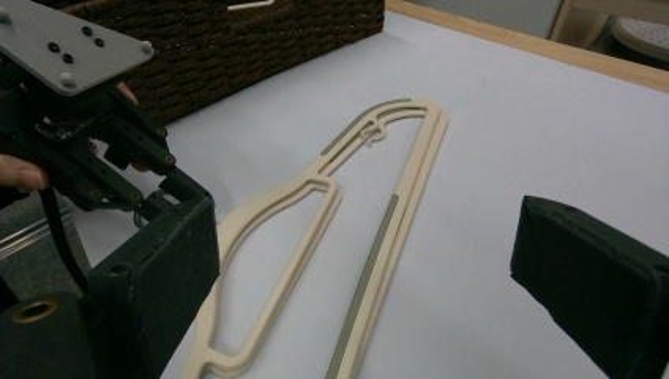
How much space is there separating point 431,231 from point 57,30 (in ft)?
0.812

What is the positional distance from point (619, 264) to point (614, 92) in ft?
1.233

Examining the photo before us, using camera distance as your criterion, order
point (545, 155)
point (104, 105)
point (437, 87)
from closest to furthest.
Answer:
point (104, 105) → point (545, 155) → point (437, 87)

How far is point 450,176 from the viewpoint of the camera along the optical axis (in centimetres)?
28.1

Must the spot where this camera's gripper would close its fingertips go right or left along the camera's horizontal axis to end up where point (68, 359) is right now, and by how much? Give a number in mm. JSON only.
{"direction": "left", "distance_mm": 46}

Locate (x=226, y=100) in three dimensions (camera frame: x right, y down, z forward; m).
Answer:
(-0.123, -0.102, 0.391)

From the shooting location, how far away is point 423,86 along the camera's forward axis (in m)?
0.381

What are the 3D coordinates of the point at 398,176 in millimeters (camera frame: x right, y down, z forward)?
(54, -11, 286)

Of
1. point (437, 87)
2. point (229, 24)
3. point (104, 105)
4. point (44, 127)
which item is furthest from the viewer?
point (437, 87)

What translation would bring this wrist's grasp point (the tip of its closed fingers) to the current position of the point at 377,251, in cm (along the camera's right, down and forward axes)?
(2.1, 3.6, 11.8)

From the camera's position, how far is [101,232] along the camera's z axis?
0.268 meters

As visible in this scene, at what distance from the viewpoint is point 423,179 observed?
0.279 m

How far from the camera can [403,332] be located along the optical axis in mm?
197

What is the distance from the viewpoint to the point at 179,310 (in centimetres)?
7.4

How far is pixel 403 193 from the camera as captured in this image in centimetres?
26.7

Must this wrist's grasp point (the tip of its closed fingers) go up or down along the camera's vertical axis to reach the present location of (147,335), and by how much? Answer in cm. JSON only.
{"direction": "down", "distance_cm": 2.1}

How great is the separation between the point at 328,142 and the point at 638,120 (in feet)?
0.927

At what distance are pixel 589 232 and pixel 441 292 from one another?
0.149 m

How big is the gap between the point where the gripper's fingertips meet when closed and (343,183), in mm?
174

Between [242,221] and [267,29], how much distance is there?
23.3 cm

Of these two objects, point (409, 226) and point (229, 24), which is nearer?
point (409, 226)

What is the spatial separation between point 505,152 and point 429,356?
190 mm

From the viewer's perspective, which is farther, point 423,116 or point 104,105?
point 423,116

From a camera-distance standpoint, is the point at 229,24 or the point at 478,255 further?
the point at 229,24

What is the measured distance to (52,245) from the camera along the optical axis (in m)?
1.125

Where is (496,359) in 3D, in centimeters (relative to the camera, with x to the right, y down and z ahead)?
(8.7, 9.2, 18.3)

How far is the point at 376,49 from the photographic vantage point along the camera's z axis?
0.450m
